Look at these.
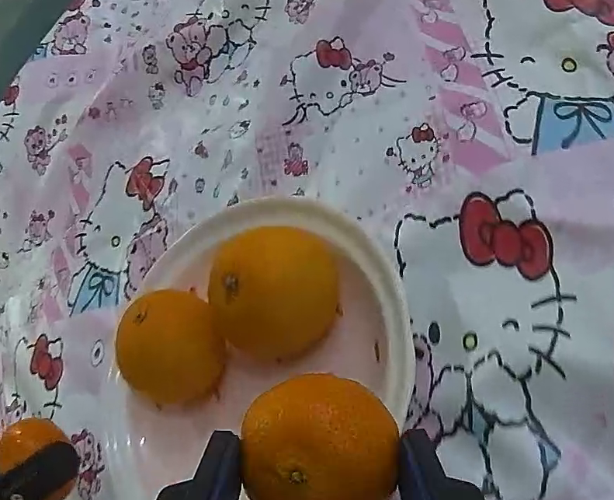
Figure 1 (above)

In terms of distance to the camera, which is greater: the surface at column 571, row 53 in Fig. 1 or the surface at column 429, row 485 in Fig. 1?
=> The surface at column 571, row 53 in Fig. 1
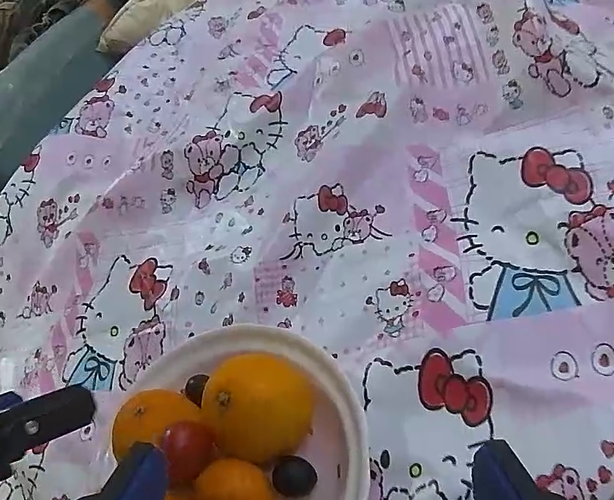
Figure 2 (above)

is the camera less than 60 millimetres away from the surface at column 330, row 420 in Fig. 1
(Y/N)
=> N
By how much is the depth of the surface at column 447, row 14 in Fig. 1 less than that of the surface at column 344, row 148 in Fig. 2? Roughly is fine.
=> 92 millimetres
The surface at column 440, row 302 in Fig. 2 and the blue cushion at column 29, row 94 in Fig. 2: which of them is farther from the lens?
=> The blue cushion at column 29, row 94 in Fig. 2
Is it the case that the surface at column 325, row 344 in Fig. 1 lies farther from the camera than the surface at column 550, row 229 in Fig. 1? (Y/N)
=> Y
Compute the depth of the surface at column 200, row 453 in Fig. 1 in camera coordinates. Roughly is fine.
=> Around 243 millimetres
